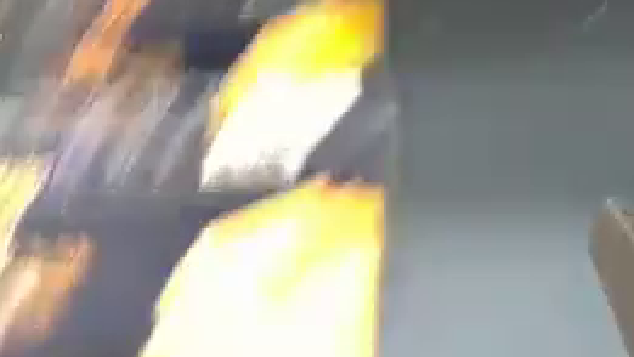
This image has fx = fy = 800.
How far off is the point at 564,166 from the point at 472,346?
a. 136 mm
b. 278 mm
a
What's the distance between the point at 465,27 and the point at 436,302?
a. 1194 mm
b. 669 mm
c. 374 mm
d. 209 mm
d
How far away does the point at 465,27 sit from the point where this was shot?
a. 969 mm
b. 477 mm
b
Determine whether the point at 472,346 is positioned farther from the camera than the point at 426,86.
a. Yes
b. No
b
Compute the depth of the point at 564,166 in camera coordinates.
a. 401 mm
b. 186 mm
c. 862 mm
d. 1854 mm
a
